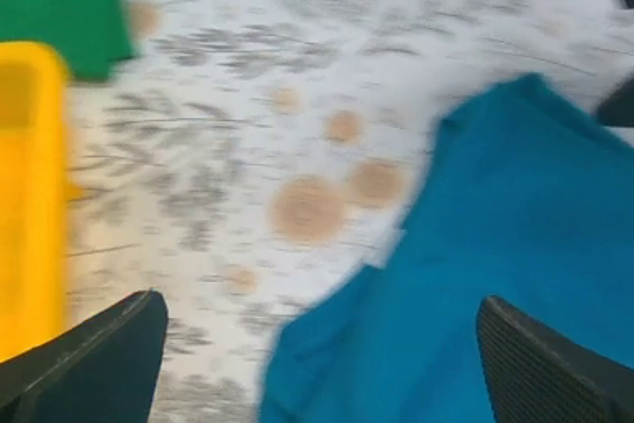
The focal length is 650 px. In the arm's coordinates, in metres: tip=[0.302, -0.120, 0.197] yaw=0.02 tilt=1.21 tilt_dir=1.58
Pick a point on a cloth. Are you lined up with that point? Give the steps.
Cloth: pixel (539, 210)
Spot straight below the gripper: (302, 386)
Error right in the image ≈ 0.121 m
Error up in the image ≈ 0.089 m
Image right, in the arm's axes = (cos(yaw), sin(yaw)) = (cos(0.02), sin(0.02)) = (1.000, 0.020)
Image up, in the arm's axes = (-sin(yaw), cos(yaw)) = (-0.020, 1.000)
Move = error right × image right + error up × image up = 0.121 × (1.000, 0.020) + 0.089 × (-0.020, 1.000) = (0.119, 0.091) m
Goal = tip + move = (0.302, -0.120) + (0.119, 0.091) = (0.421, -0.029) m
Length of the move = √(0.119² + 0.091²) = 0.150 m
Lined up (within 0.02 m)? 0.150 ≥ 0.02, so no
